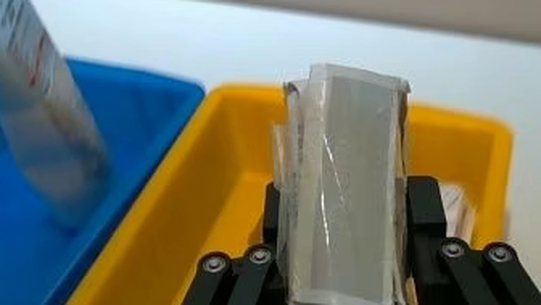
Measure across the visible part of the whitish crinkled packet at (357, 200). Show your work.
Physical span ≈ 2.9 cm
Endpoints: (280, 202), (404, 199)
Span in pixels = sqrt((404 - 280)^2 + (202 - 199)^2) = 124 px
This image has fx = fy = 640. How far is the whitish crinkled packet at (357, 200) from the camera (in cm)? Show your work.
Distance from the camera = focal length * physical span / span in pixels = 640 * 2.9 / 124 = 15.0 cm
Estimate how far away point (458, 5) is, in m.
0.50
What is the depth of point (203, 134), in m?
0.34
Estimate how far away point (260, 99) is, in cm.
35.9
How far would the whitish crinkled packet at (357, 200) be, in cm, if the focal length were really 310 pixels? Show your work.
Distance from the camera = focal length * physical span / span in pixels = 310 * 2.9 / 124 = 7.2 cm
